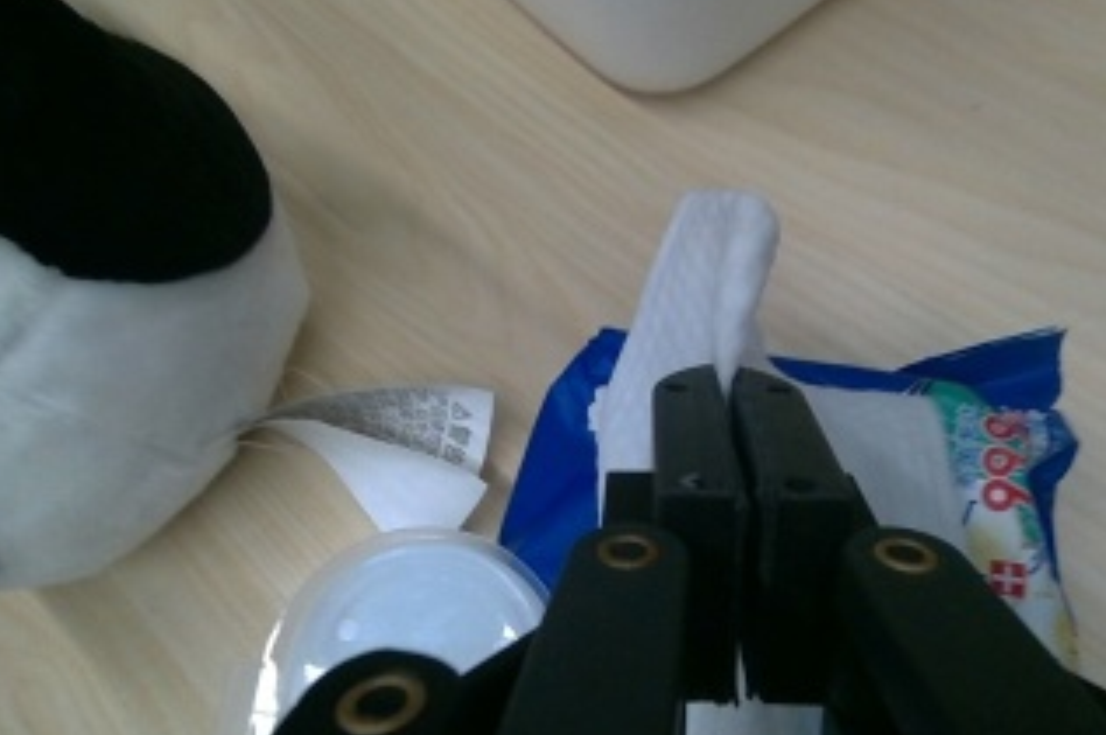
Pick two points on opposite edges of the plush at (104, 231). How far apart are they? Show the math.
Real span ≈ 12.9 cm
Endpoints: (104, 565), (105, 29)
Span in the image = √((105 − 104)² + (565 − 29)²) = 536 px
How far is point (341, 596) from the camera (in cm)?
16.0
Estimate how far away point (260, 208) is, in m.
0.192
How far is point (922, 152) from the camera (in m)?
0.237
